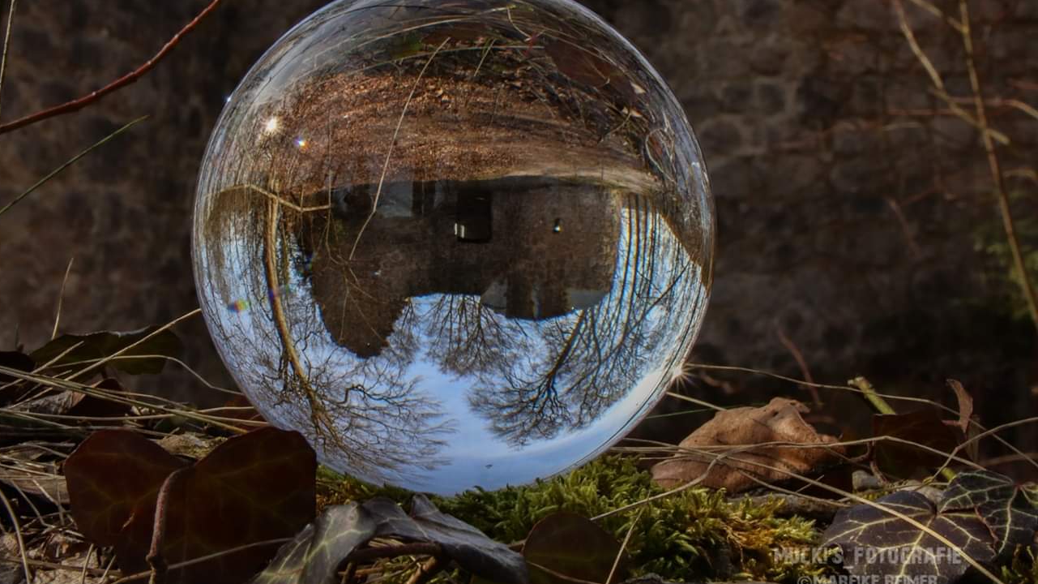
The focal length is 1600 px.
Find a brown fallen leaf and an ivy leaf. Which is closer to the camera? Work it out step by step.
Brown fallen leaf: pixel (749, 448), depth ≈ 26.5 cm
Ivy leaf: pixel (227, 510), depth ≈ 21.8 cm
Comparison: 21.8 < 26.5
Answer: ivy leaf
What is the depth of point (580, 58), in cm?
26.5
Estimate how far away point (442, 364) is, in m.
0.250
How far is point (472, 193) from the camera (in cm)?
25.3
